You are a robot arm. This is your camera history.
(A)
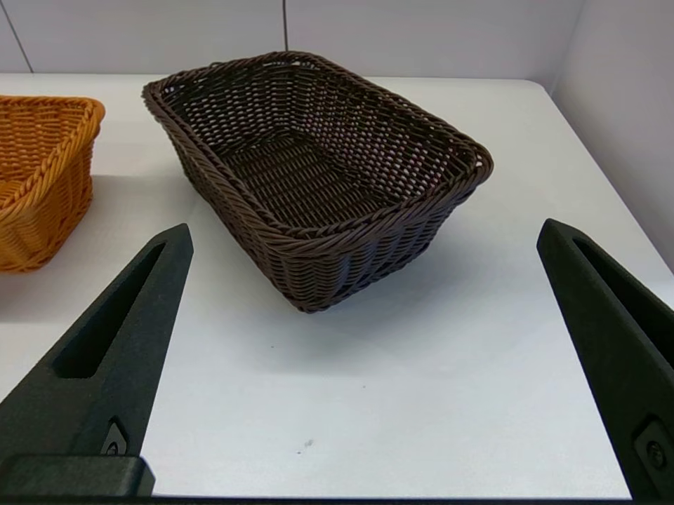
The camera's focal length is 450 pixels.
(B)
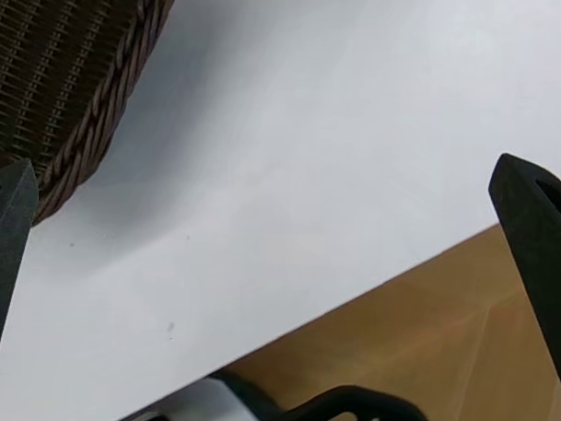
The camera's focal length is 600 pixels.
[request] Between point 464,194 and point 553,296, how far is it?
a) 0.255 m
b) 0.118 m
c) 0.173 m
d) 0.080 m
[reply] a) 0.255 m
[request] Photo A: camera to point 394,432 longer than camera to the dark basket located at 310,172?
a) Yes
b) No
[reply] b) No
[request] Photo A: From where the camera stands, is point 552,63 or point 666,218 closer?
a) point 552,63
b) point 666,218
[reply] b) point 666,218
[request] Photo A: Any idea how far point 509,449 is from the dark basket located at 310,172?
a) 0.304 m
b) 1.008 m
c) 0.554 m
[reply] a) 0.304 m
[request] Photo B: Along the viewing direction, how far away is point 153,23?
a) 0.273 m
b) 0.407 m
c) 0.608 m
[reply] a) 0.273 m
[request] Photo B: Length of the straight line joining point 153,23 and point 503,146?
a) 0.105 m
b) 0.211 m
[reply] b) 0.211 m
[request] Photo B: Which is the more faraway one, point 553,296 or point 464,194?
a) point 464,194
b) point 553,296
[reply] a) point 464,194
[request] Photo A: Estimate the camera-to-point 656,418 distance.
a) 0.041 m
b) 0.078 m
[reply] b) 0.078 m
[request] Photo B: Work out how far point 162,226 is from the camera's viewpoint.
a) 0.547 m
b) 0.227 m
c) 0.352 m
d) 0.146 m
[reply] c) 0.352 m
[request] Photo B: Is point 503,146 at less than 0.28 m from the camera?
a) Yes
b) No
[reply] b) No
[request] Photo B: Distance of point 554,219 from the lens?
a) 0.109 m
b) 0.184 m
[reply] a) 0.109 m
